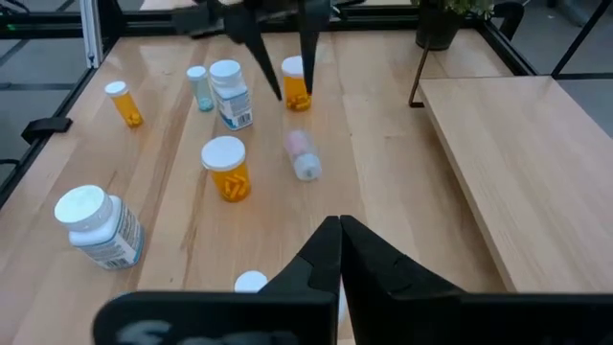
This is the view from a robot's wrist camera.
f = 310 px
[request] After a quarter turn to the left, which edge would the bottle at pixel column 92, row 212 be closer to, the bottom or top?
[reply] bottom
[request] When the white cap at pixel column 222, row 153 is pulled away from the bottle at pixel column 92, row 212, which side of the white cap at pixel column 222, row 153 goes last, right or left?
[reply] left
